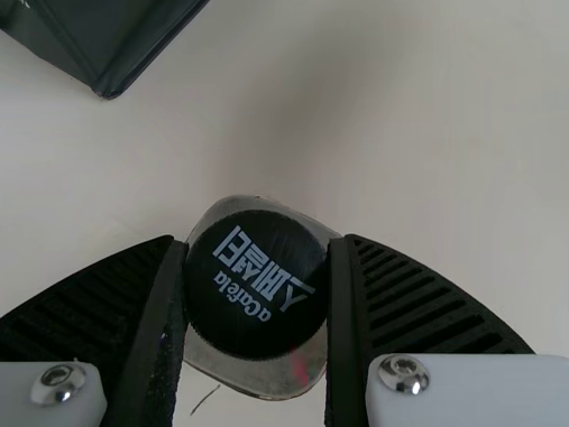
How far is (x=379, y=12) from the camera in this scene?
0.330 m

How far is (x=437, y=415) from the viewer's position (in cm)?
6.2

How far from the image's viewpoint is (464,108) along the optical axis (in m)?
0.305

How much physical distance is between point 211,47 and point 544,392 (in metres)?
0.316

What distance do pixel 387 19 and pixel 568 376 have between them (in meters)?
0.316

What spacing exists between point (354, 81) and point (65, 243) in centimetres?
22.7

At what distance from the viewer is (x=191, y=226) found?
0.287 m

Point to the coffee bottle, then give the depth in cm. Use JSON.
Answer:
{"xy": [255, 286], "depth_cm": 11.4}

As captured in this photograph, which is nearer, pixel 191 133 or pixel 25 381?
pixel 25 381

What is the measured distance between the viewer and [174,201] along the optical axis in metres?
0.293

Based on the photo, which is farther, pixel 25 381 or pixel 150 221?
pixel 150 221

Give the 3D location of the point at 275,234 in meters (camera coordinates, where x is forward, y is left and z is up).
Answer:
(0.116, 0.002, -0.006)

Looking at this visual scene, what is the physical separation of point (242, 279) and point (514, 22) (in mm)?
323

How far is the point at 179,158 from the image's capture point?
0.301m

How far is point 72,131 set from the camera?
31.0 centimetres

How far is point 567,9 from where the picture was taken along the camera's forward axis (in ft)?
1.070

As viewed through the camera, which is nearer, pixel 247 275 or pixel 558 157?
pixel 247 275

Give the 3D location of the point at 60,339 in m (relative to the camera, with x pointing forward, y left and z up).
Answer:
(0.083, 0.042, -0.024)
